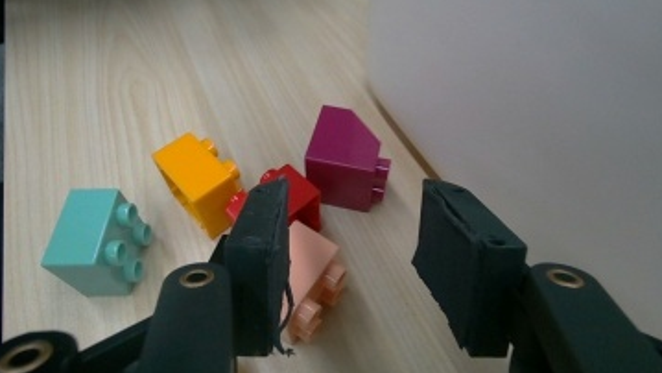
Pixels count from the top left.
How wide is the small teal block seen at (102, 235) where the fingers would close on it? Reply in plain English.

The small teal block seen at (102, 235) is approximately 3 centimetres in width.

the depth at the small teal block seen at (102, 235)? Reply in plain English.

The distance between the lens and the small teal block seen at (102, 235) is 14 centimetres.

